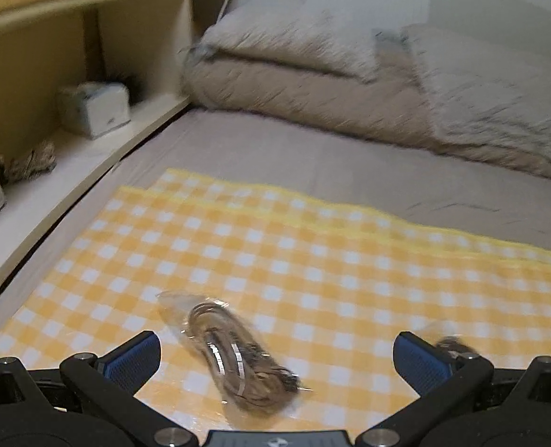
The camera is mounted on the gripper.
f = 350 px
Would you say the white box at pixel 95,108 sits under 1m away from the camera? True or false?
True.
How far is the surface at 253,326 from me, looking through this camera in m? Tell me briefly.
0.321m, roughly.
Guess how far the surface at 260,273 is from the lens. [m] Tell me briefly.
Estimated at 0.376m.
Give the range difference of the surface at 63,87 relative to the yellow checked cloth at pixel 325,266. [m] Tell me briefly.
That's about 0.206m.
The surface at 7,270 and the surface at 389,393: which is further from the camera? Tell me briefly.
The surface at 7,270 sits farther back.
